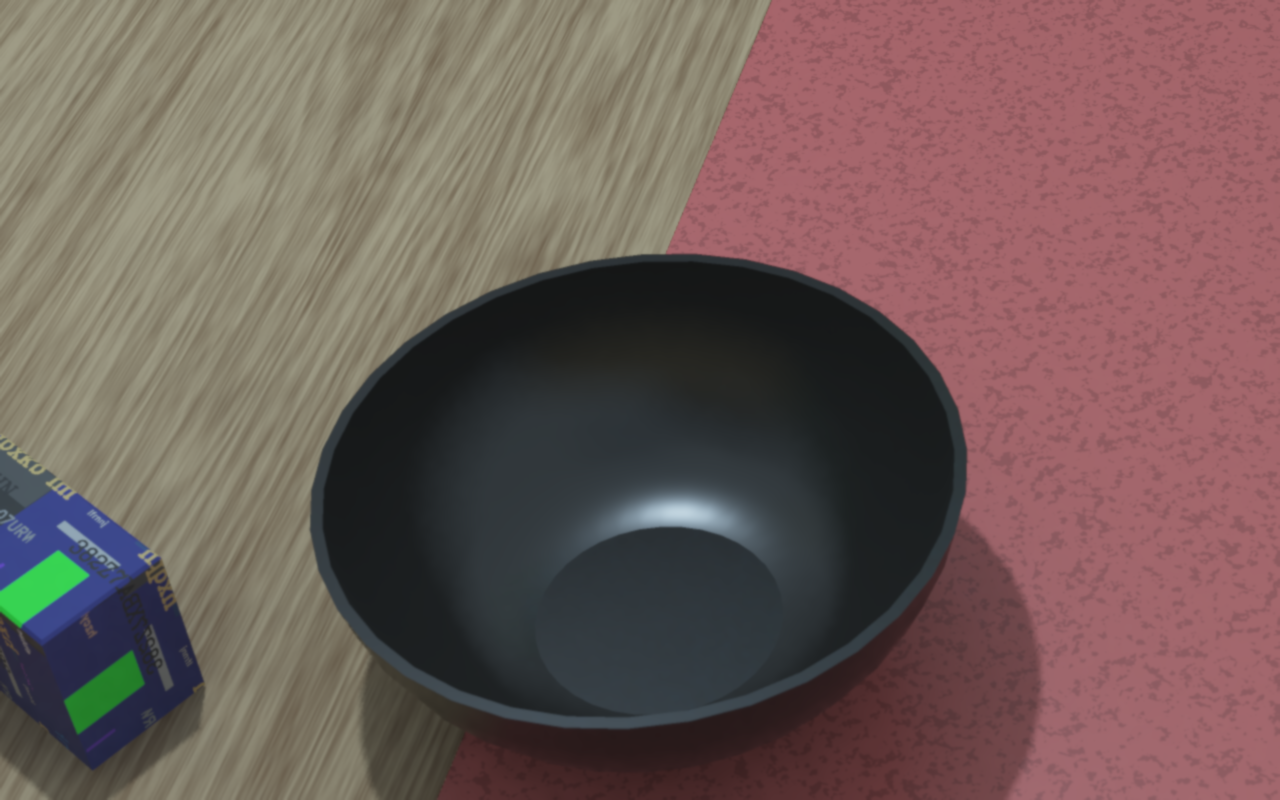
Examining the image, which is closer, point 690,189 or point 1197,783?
point 1197,783

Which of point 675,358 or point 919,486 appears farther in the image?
point 675,358

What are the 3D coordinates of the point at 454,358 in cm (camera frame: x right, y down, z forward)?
(-4.7, -1.1, 66.4)

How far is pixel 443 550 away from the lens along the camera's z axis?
657mm

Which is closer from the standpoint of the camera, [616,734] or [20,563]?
[616,734]

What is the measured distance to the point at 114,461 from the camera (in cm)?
71.9

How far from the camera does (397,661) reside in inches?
22.81

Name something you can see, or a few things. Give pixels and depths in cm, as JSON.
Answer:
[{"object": "bowl", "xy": [641, 508], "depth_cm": 67.7}]

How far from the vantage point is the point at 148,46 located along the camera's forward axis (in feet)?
2.82

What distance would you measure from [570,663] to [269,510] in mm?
105

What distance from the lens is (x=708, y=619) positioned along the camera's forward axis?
64.8 centimetres

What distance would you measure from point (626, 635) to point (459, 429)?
69 millimetres

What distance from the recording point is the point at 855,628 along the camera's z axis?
62.9 centimetres

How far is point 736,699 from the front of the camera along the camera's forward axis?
561 millimetres

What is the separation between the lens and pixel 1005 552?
660mm

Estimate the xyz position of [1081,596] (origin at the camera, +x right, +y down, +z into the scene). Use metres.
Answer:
(0.109, 0.049, 0.647)

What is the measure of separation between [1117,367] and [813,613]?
0.12 meters

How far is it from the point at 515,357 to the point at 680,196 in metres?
0.12
